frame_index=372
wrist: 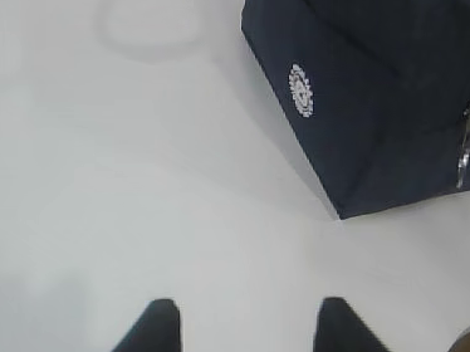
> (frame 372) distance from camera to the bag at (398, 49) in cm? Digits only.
30.5
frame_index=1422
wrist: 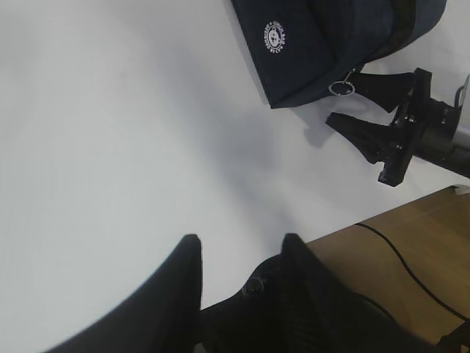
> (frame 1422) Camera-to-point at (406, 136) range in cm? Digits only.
32.8
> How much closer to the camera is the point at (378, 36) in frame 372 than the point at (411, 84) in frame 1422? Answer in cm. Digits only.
4.8
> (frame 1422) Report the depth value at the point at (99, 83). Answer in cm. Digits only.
43.2
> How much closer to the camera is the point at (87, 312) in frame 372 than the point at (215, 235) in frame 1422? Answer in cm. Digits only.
7.4
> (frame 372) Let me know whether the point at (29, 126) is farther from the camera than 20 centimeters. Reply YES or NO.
YES
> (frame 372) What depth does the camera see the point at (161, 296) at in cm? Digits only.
37.4
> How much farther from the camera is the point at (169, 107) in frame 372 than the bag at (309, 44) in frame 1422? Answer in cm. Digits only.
9.7
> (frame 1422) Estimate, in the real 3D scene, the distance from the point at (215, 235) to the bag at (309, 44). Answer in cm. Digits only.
24.2
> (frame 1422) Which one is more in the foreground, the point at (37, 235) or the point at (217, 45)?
point at (37, 235)
